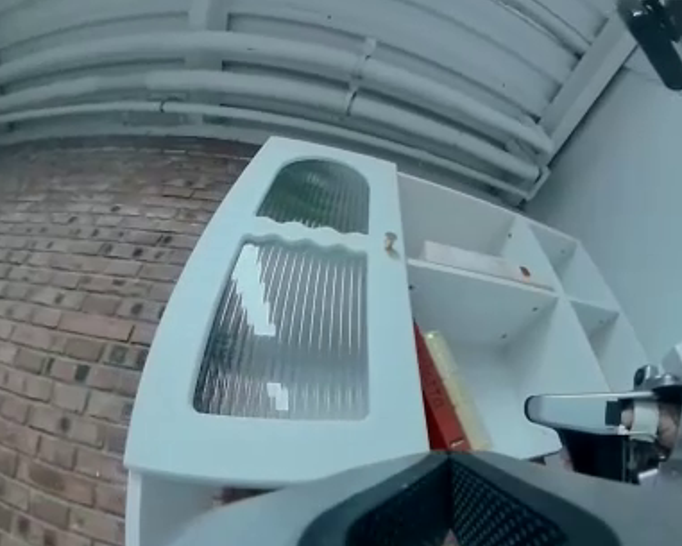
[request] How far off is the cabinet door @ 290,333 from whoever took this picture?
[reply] Around 31.7 centimetres.
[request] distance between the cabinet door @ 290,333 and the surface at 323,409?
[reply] Estimated: 9.5 centimetres.
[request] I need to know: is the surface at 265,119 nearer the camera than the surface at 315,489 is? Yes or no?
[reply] No.
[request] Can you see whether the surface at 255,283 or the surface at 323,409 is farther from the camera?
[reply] That would be the surface at 255,283.
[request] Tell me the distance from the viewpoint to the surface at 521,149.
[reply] 125.2 centimetres.
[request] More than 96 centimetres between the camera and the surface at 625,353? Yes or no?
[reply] No.
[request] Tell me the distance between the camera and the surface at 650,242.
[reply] 63.1 centimetres from the camera.
